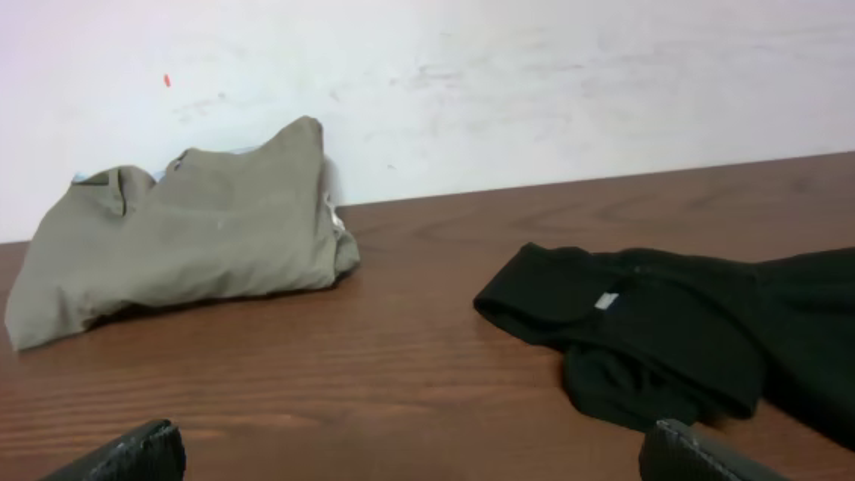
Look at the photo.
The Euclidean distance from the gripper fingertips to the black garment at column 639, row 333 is 271 millimetres.
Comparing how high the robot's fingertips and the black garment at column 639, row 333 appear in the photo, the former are lower.
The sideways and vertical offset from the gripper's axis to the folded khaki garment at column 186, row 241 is 198 millimetres left and 90 millimetres down.
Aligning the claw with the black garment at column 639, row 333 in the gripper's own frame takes 147 millimetres right and 105 millimetres down.
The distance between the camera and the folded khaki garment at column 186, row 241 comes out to 425 millimetres.
